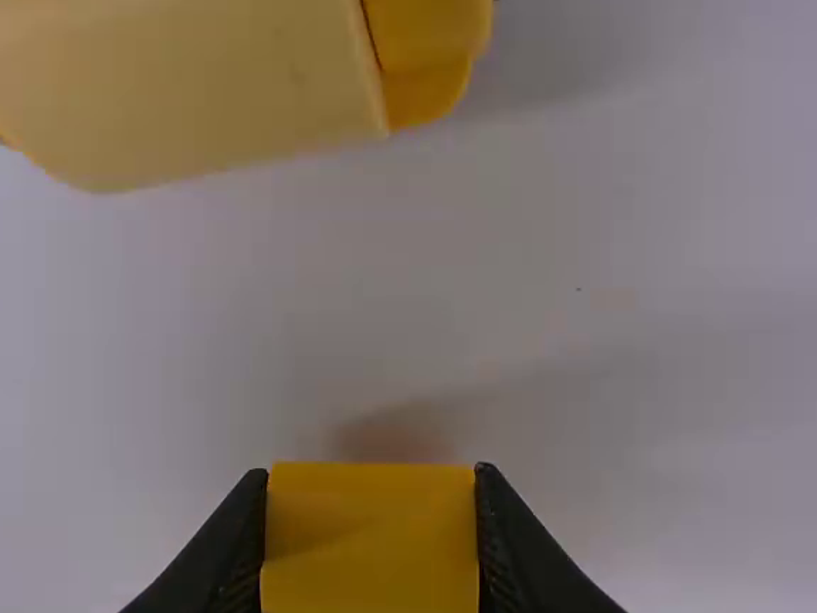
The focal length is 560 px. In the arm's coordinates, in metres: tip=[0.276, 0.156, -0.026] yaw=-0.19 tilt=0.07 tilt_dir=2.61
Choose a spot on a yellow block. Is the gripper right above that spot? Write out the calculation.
Yellow block: at (370, 551)
Going straight down, the gripper lands at: (368, 498)
Error right in the image ≈ 0.002 m
Error up in the image ≈ 0.002 m
Image right, in the arm's axes = (cos(yaw), sin(yaw)) = (cos(-0.19), sin(-0.19)) = (0.982, -0.189)
Image up, in the arm's axes = (-sin(yaw), cos(yaw)) = (0.189, 0.982)
Move = error right · image right + error up · image up = 0.002 · (0.982, -0.189) + 0.002 · (0.189, 0.982) = (0.002, 0.002) m
Target = tip + move = (0.276, 0.156) + (0.002, 0.002) = (0.278, 0.158) m
Distance to move = √(0.002² + 0.002²) = 0.003 m
Lined up (within 0.02 m)? 0.003 < 0.02, so yes
